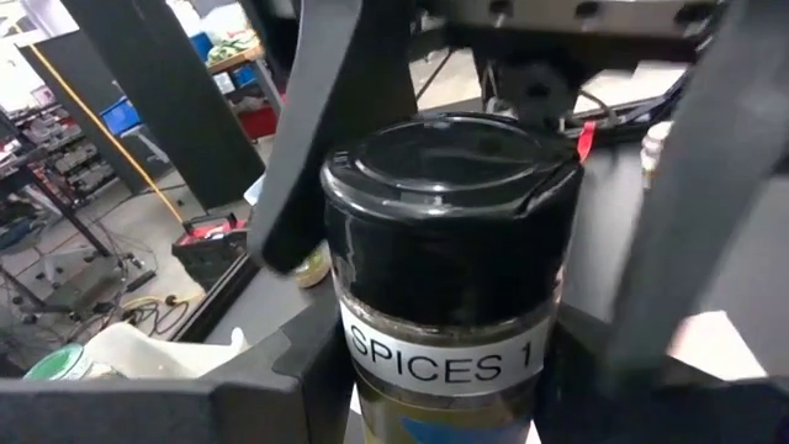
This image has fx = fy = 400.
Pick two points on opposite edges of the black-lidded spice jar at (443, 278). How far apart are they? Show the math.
Actual size ≈ 3.8 cm
Edge pixels: (334, 278), (560, 278)
Size in pixels = 560 − 334 = 226 px
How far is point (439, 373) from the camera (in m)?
0.07
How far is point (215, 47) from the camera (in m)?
2.71
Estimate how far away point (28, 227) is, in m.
3.00
